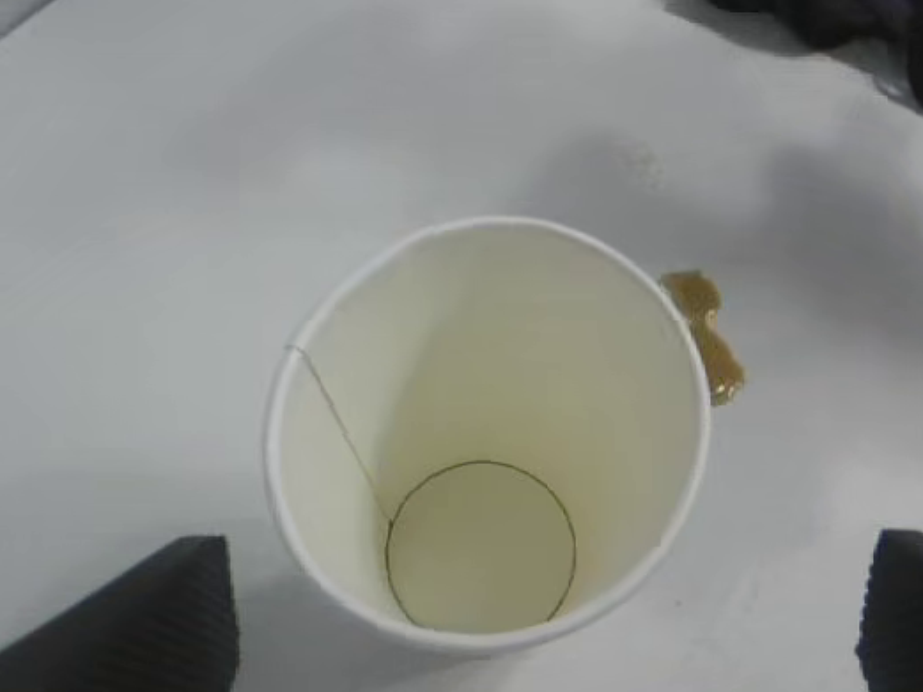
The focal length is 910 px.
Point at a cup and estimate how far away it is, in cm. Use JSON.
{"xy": [486, 436], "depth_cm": 28.7}
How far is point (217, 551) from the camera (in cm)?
11.7
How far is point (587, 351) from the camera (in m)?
0.227
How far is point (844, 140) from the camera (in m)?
0.365
